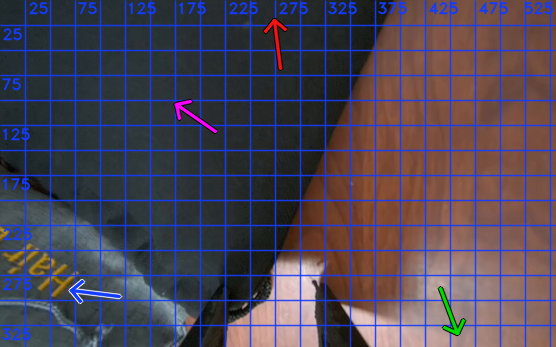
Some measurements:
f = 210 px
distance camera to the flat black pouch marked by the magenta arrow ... 9.1 centimetres
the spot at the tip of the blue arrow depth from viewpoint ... 10.8 centimetres
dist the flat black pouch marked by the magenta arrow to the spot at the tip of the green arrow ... 13.9 centimetres
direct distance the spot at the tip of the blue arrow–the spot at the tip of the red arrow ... 15.3 centimetres
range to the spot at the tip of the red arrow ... 7.2 centimetres
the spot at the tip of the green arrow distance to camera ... 8.0 centimetres
